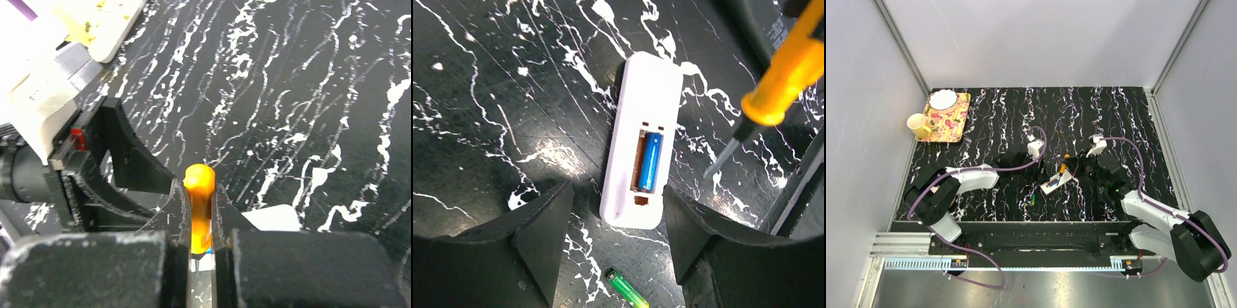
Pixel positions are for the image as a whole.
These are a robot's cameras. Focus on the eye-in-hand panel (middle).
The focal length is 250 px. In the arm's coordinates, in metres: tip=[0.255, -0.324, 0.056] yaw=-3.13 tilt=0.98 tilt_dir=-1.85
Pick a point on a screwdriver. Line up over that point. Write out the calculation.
Screwdriver: at (785, 74)
Where the gripper would land: (593, 184)
Gap right in the image: about 0.037 m
Gap up in the image: about 0.049 m
Image right, in the arm's axes = (cos(yaw), sin(yaw)) = (cos(-3.13), sin(-3.13)) = (-1.000, -0.012)
Image up, in the arm's axes = (-sin(yaw), cos(yaw)) = (0.012, -1.000)
Move = gap right * image right + gap up * image up = 0.037 * (-1.000, -0.012) + 0.049 * (0.012, -1.000) = (-0.036, -0.049) m
New position = tip + move = (0.255, -0.324) + (-0.036, -0.049) = (0.219, -0.373) m
Length of the move = sqrt((-0.036)^2 + (-0.049)^2) = 0.061 m
Lined up already (within 0.02 m)? 0.061 >= 0.02, so no
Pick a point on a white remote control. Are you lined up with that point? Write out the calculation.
White remote control: at (638, 96)
Where the gripper would land: (593, 184)
Gap right in the image: about 0.027 m
Gap up in the image: about 0.067 m
Image right, in the arm's axes = (cos(yaw), sin(yaw)) = (cos(-3.13), sin(-3.13)) = (-1.000, -0.012)
Image up, in the arm's axes = (-sin(yaw), cos(yaw)) = (0.012, -1.000)
Move = gap right * image right + gap up * image up = 0.027 * (-1.000, -0.012) + 0.067 * (0.012, -1.000) = (-0.026, -0.067) m
New position = tip + move = (0.255, -0.324) + (-0.026, -0.067) = (0.229, -0.391) m
Length of the move = sqrt((-0.026)^2 + (-0.067)^2) = 0.072 m
Lined up (within 0.02 m)? 0.072 >= 0.02, so no
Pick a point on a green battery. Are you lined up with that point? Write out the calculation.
Green battery: at (628, 290)
Where the gripper would land: (593, 184)
Gap right in the image: about 0.028 m
Gap up in the image: about -0.080 m
Image right, in the arm's axes = (cos(yaw), sin(yaw)) = (cos(-3.13), sin(-3.13)) = (-1.000, -0.012)
Image up, in the arm's axes = (-sin(yaw), cos(yaw)) = (0.012, -1.000)
Move = gap right * image right + gap up * image up = 0.028 * (-1.000, -0.012) + (-0.080) * (0.012, -1.000) = (-0.029, 0.080) m
New position = tip + move = (0.255, -0.324) + (-0.029, 0.080) = (0.226, -0.244) m
Length of the move = sqrt((-0.029)^2 + 0.080^2) = 0.085 m
Lined up (within 0.02 m)? 0.085 >= 0.02, so no
